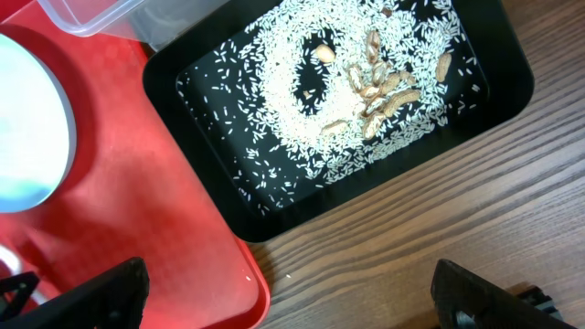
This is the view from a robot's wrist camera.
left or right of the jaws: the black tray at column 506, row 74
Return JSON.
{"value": "right"}
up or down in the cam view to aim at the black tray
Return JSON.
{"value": "up"}
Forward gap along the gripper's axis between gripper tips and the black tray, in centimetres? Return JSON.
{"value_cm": 17.2}
